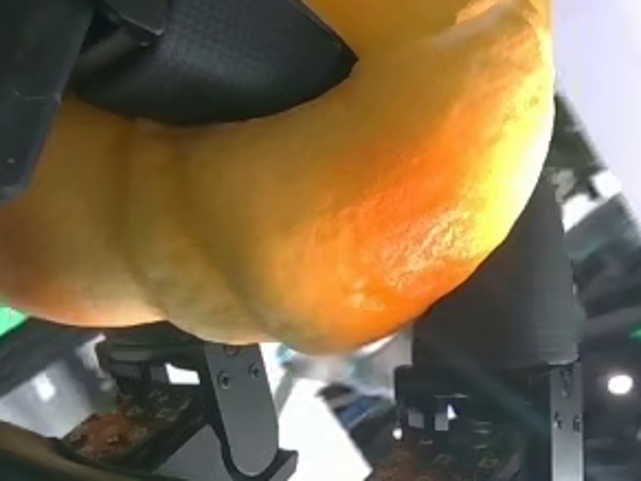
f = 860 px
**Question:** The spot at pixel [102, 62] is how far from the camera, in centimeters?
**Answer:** 8.3

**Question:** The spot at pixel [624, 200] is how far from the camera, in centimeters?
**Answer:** 283.8

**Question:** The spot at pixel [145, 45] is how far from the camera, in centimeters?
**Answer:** 8.1

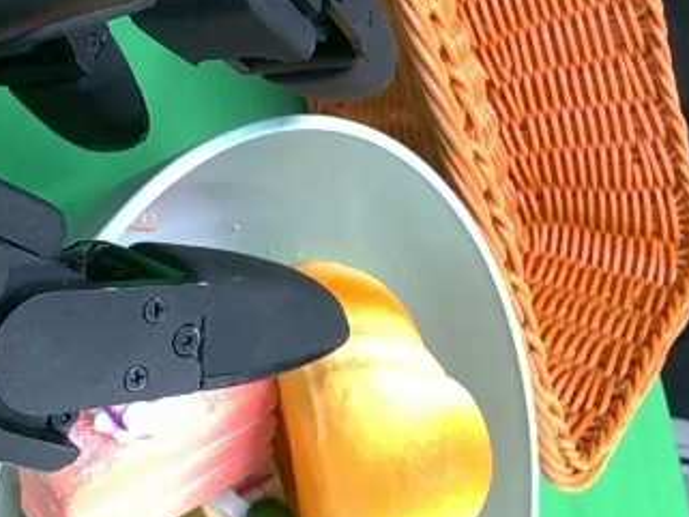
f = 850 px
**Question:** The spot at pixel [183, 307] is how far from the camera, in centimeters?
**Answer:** 11.8

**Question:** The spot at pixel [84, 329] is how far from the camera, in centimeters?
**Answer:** 10.6

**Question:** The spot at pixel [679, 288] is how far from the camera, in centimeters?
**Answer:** 43.4

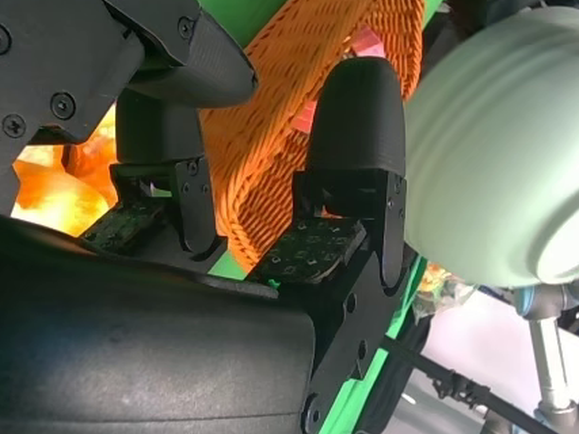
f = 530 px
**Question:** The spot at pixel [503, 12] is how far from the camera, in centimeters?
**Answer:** 31.7

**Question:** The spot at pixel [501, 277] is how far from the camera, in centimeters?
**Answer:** 34.8

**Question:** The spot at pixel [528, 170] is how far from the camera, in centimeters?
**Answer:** 29.5

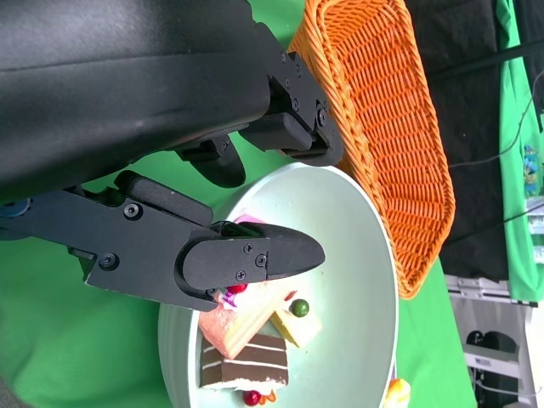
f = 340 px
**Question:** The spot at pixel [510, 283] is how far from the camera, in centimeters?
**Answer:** 91.7

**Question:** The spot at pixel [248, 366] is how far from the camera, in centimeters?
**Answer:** 23.4

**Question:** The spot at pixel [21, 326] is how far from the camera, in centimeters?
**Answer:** 17.7

